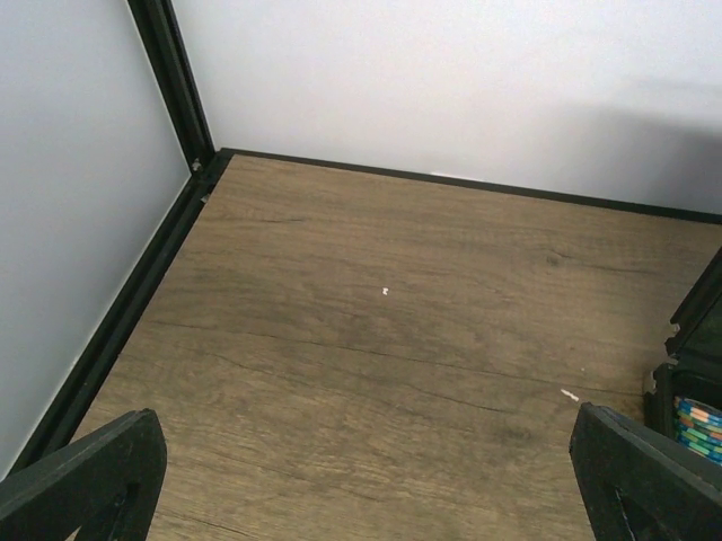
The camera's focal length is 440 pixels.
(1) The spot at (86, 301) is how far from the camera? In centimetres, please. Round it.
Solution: The z-distance from the camera to the spot at (86, 301) is 42 centimetres.
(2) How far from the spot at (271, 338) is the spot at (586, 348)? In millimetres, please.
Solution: Going straight from the spot at (586, 348) to the spot at (271, 338) covers 280 millimetres.
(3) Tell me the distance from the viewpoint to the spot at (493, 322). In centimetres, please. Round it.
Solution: From the viewpoint of this photo, the spot at (493, 322) is 41 centimetres away.
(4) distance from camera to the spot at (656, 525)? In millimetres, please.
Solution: From where the picture was taken, the spot at (656, 525) is about 79 millimetres away.
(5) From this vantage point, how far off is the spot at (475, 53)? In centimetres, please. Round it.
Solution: From where the picture was taken, the spot at (475, 53) is about 43 centimetres away.
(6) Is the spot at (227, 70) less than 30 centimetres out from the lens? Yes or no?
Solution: no
